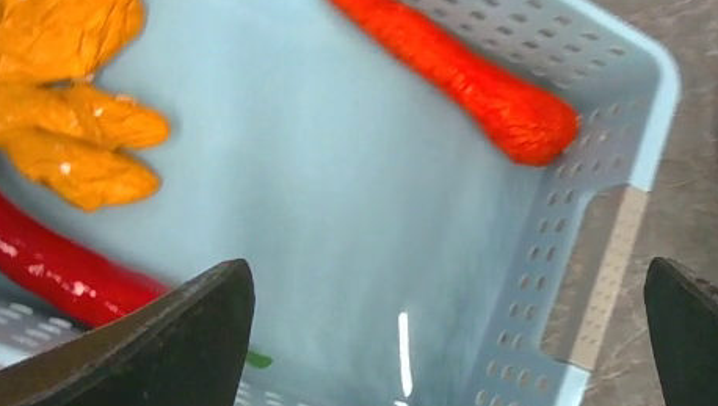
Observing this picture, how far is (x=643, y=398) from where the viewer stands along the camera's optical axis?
1.167 ft

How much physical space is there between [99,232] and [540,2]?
0.21m

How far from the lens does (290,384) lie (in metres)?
0.32

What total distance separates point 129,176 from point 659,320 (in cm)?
23.2

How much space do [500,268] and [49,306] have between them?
0.663ft

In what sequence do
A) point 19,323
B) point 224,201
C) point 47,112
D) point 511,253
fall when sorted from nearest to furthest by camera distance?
point 19,323
point 47,112
point 224,201
point 511,253

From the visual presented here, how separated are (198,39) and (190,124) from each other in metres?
0.04

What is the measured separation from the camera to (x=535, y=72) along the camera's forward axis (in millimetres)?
340

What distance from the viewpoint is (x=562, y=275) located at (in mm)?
294

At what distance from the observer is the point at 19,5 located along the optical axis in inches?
11.47

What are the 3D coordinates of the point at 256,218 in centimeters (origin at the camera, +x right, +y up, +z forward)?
(-4.6, -0.7, 32.3)

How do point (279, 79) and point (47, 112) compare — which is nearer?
point (47, 112)

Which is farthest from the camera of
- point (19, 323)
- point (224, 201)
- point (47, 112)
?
point (224, 201)

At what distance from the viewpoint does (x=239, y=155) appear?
0.33 meters

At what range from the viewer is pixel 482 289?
1.114 ft

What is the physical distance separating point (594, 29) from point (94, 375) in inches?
10.04

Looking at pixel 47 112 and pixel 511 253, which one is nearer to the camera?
pixel 47 112

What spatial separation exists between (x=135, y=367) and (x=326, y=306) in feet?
0.74

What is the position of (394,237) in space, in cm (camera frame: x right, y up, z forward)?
(1.8, -1.7, 33.5)

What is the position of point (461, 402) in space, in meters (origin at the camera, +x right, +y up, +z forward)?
(0.050, -0.097, 0.326)

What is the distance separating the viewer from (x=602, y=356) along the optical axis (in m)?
0.35

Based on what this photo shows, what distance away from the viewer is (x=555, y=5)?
0.28 m

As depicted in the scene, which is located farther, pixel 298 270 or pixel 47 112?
pixel 298 270
